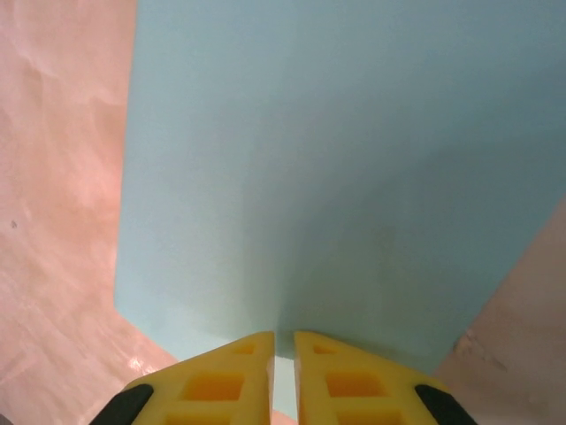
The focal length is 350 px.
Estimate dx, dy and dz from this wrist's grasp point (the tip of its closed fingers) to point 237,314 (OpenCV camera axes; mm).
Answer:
(-14, -6, 10)

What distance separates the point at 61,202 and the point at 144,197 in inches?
1.80

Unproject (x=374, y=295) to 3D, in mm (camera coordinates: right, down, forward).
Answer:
(21, 18, 81)

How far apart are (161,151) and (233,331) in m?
0.057

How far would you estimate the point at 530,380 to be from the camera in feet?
0.232

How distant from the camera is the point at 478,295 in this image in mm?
70

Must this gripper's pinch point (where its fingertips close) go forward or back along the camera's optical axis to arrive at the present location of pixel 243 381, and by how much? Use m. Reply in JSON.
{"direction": "back", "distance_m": 0.027}

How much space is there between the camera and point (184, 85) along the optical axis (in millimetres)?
87

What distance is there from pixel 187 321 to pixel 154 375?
0.049 metres

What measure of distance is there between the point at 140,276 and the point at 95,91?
2.40 inches

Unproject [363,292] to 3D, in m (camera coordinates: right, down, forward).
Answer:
(0.019, 0.018, 0.082)

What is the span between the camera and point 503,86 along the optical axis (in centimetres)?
5.7

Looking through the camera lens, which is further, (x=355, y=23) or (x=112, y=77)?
(x=112, y=77)

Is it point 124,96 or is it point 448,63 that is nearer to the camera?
point 448,63

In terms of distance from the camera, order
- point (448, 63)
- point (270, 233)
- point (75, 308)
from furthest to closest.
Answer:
point (75, 308)
point (270, 233)
point (448, 63)

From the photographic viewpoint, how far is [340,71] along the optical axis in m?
0.069

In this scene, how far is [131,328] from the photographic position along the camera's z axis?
0.134 meters

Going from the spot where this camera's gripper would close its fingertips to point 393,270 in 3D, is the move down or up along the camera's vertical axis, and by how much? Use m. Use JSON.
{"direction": "up", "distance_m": 0.023}

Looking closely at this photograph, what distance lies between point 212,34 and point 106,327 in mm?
122

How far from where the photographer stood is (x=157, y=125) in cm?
9.5

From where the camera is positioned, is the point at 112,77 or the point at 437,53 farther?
the point at 112,77

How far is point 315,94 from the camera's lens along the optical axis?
0.072 metres

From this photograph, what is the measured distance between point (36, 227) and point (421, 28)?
15.6cm

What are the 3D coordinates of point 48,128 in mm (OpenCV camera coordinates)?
(-80, -30, 118)

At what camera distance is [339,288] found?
0.085m

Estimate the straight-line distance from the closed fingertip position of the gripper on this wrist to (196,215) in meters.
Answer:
0.044

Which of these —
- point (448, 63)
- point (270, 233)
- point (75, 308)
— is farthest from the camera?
point (75, 308)
